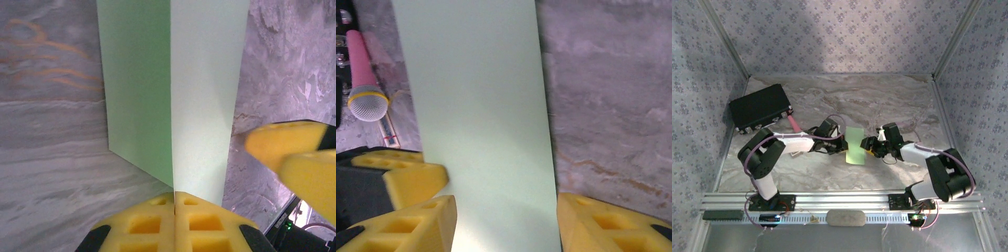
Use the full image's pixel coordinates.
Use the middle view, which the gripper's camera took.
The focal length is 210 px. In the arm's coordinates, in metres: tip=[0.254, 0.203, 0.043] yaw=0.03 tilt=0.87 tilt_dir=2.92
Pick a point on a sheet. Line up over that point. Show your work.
Sheet: at (478, 105)
Where the gripper would land: (544, 183)
Offset right in the image ≈ -0.041 m
Offset up in the image ≈ 0.040 m
Image right, in the arm's axes = (cos(yaw), sin(yaw)) = (cos(0.03), sin(0.03)) = (1.000, 0.030)
Image up, in the arm's axes = (-sin(yaw), cos(yaw)) = (-0.030, 1.000)
Move = offset right × image right + offset up × image up = -0.041 × (1.000, 0.030) + 0.040 × (-0.030, 1.000) = (-0.042, 0.039) m
New position = tip + move = (0.254, 0.203) + (-0.042, 0.039) = (0.212, 0.242) m
Length of the move = √((-0.042)² + 0.039²) = 0.057 m
Lined up before the move (within 0.02 m)? 0.057 ≥ 0.02, so no
